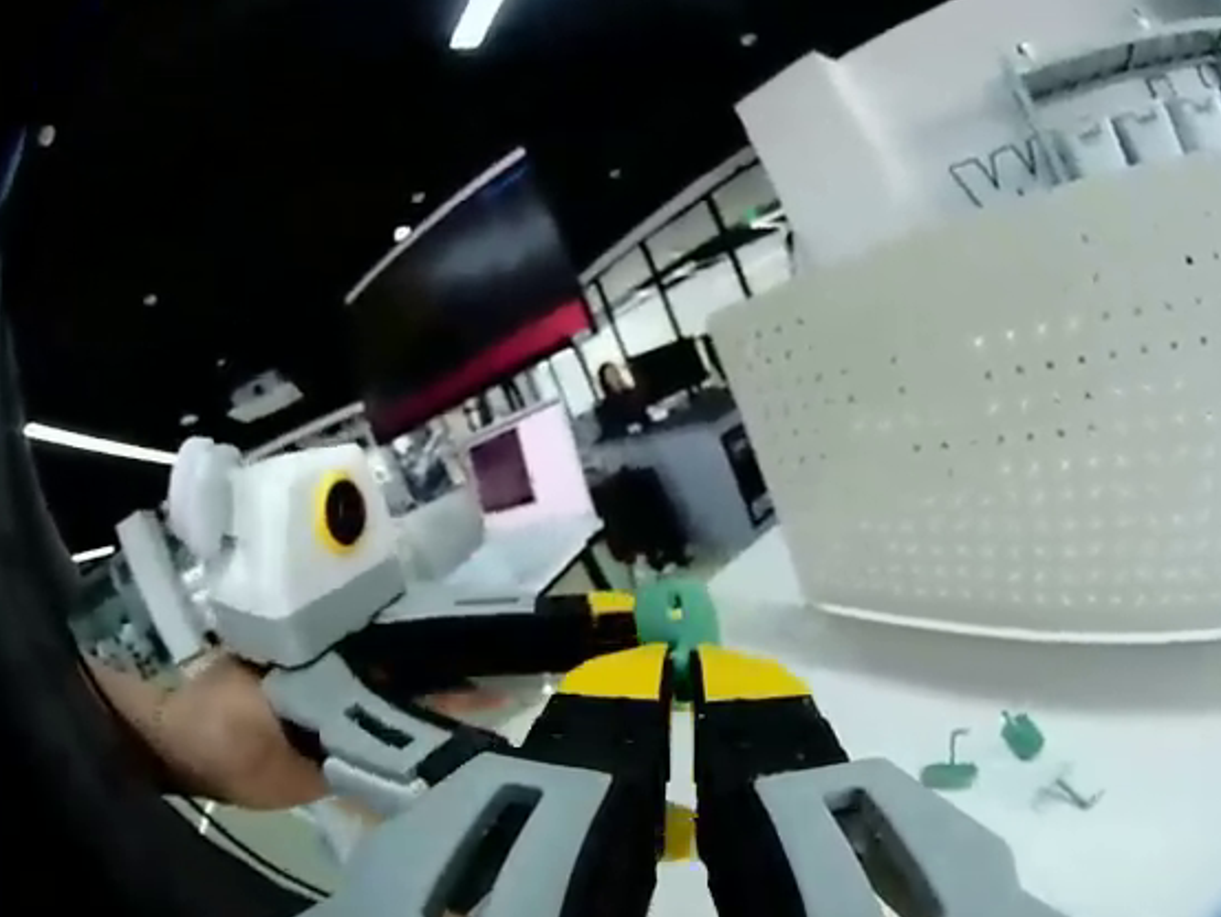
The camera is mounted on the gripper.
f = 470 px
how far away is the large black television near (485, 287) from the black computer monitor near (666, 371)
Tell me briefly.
Estimated: 96.5in.
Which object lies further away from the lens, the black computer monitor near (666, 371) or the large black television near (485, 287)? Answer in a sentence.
I'd go with the black computer monitor.
